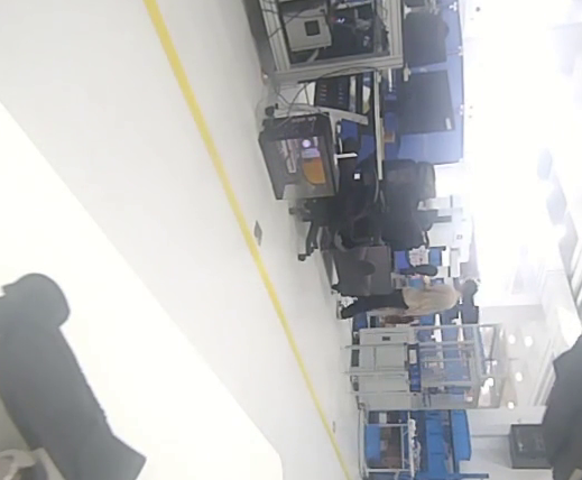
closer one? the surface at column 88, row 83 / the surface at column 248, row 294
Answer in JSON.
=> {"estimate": "surface at column 88, row 83"}
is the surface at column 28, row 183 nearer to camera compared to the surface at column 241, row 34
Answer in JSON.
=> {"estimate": true}
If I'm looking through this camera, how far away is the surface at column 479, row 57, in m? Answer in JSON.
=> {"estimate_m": 5.46}
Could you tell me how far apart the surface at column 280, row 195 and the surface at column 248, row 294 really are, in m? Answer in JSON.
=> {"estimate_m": 0.93}
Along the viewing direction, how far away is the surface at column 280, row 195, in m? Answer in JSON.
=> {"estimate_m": 3.55}
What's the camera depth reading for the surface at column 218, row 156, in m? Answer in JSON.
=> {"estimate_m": 2.64}
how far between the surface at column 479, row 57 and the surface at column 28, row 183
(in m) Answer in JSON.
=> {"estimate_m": 5.81}
